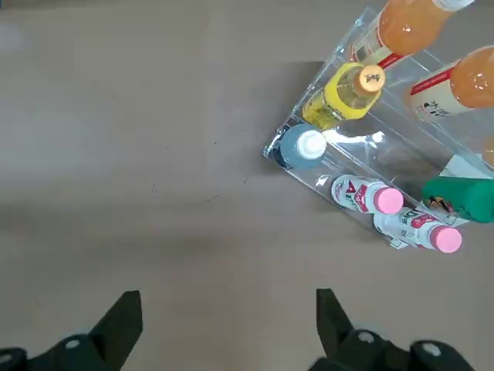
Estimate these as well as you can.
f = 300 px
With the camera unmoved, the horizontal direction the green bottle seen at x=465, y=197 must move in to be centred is left.
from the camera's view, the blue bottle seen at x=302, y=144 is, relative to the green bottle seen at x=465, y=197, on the left.
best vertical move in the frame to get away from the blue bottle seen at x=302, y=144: down
